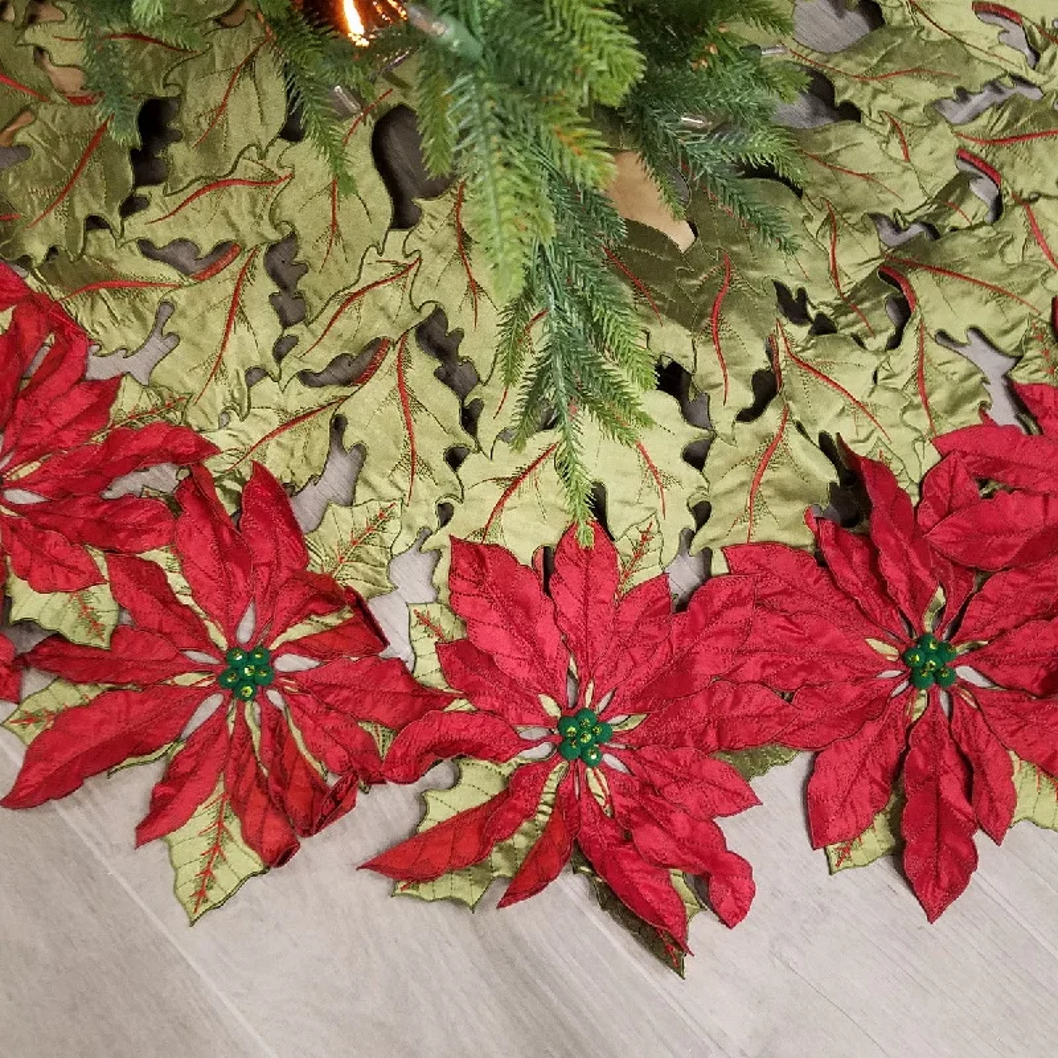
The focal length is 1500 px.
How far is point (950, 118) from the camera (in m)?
0.810
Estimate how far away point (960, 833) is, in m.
0.743
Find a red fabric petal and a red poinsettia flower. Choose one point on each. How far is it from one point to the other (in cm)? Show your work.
Red fabric petal: at (935, 813), depth ~ 74.3 cm
Red poinsettia flower: at (593, 730), depth ~ 74.3 cm
Offset across the image ~ 17.4 cm
Depth offset = 74.3 - 74.3 = 0.0 cm
Distance = sqrt(offset across the image**2 + depth offset**2) = sqrt(17.4**2 + 0.0**2) = 17.4 cm
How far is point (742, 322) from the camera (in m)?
0.771
